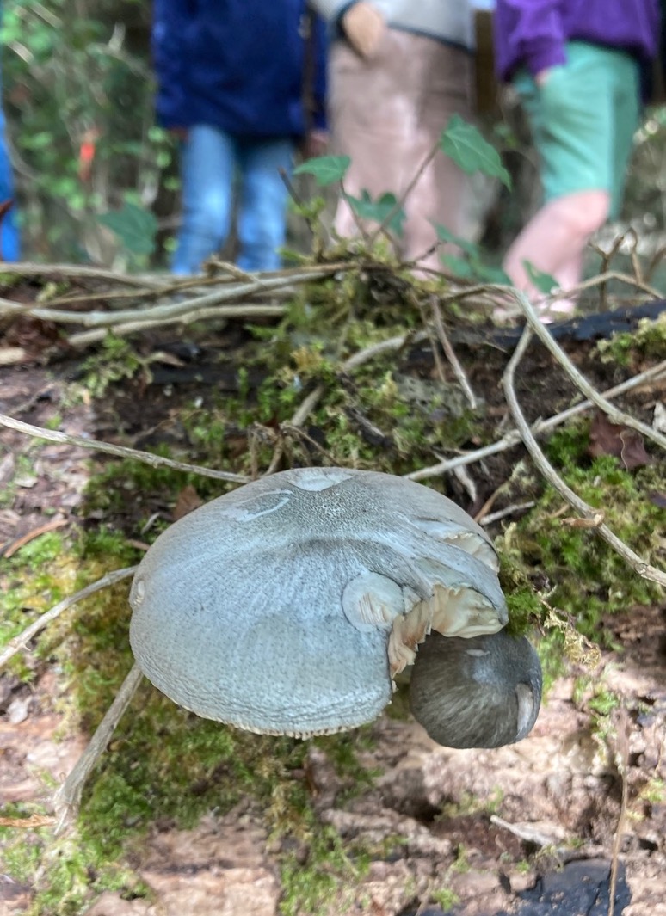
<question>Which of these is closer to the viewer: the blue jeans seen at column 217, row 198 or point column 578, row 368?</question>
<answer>Point column 578, row 368.</answer>
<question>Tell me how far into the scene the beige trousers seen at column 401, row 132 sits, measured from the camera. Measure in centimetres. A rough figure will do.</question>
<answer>Approx. 194 centimetres.</answer>
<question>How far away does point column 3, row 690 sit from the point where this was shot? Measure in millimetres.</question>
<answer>Approx. 1001 millimetres.</answer>
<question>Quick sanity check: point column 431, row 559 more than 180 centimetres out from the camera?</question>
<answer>No.</answer>
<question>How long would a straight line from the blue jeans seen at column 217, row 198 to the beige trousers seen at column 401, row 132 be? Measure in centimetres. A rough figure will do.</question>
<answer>Approx. 64 centimetres.</answer>
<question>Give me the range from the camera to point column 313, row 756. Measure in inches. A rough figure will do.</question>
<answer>Approx. 39 inches.</answer>
